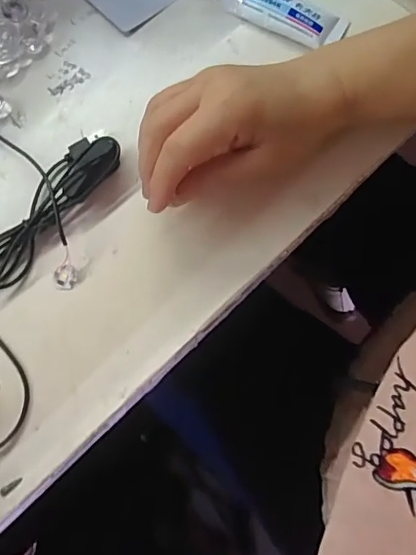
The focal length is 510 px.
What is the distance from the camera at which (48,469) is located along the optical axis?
0.302 metres

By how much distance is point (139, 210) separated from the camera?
323 mm

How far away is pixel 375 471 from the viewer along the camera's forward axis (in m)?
0.245

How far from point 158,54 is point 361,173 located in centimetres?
16.8

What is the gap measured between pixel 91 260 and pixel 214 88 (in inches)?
5.24

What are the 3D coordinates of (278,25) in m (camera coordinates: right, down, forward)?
(0.051, -0.186, 0.343)

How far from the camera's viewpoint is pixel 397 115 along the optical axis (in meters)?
0.306

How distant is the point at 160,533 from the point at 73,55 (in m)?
0.866

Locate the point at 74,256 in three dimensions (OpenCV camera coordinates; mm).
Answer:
(-85, -17, 324)

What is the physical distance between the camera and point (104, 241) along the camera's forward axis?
32.5 centimetres

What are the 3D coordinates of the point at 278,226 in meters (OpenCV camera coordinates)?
(0.044, -0.036, 0.324)

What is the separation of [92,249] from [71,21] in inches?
7.07

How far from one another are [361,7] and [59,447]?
352 mm

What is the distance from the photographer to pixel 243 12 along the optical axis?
0.348 meters

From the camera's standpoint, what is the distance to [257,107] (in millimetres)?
259

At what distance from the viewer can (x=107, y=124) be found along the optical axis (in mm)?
338

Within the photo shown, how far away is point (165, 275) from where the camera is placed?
1.048 feet

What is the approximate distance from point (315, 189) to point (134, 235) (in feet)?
0.393
